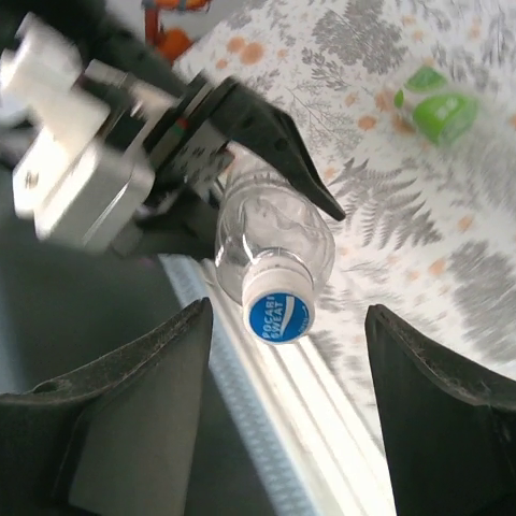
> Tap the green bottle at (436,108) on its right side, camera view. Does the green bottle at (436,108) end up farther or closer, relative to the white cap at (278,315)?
closer
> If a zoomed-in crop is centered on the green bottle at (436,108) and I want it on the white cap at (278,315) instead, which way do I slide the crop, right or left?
left
